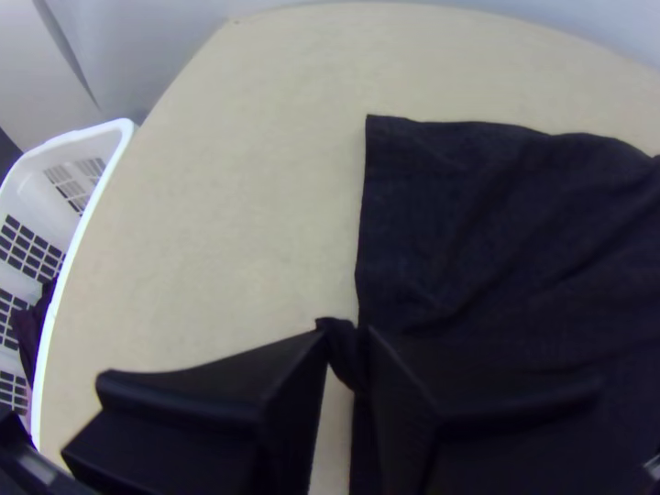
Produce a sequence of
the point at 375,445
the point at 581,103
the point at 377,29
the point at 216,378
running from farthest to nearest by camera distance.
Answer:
the point at 377,29
the point at 581,103
the point at 375,445
the point at 216,378

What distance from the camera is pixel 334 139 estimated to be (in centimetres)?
20.5

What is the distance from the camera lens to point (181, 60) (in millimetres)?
435

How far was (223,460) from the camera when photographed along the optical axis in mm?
35

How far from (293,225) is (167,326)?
96mm

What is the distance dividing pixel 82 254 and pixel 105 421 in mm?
232

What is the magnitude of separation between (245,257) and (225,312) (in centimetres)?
3.3

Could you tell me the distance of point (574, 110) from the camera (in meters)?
0.20

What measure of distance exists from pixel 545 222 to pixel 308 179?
14.3 centimetres

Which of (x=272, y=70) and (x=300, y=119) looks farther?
(x=272, y=70)

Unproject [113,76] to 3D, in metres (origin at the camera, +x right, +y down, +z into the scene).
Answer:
(-0.444, -0.346, 0.459)

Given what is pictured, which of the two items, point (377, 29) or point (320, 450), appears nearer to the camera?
point (320, 450)

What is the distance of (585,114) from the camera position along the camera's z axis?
0.636ft

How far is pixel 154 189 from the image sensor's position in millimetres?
214

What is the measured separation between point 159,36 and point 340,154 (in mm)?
468

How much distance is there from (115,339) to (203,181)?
12.3 cm

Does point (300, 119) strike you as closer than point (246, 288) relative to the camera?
No

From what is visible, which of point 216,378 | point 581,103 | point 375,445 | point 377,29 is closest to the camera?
point 216,378

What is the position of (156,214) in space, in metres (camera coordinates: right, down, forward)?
(-0.124, -0.024, 0.202)

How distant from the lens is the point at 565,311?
124 millimetres

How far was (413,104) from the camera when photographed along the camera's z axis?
8.38 inches

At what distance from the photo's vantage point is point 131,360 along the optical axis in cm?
15.6

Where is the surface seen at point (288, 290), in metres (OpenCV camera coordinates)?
(-0.022, 0.022, 0.162)
